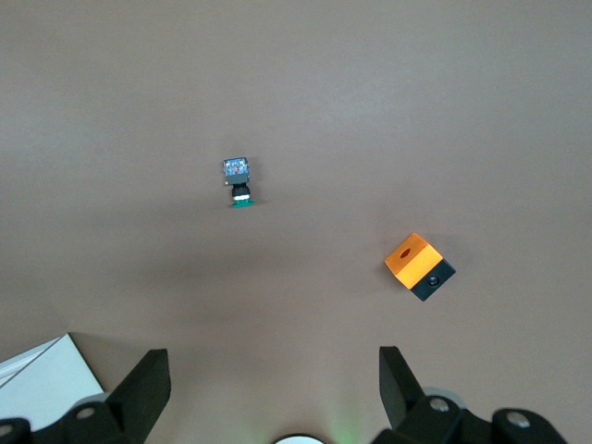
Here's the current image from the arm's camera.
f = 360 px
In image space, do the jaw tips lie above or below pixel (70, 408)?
above
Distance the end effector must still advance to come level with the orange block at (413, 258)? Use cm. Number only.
38.0
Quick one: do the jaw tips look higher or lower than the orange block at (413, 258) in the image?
lower
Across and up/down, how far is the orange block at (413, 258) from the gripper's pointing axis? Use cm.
19.2 to the right, then 3.8 down
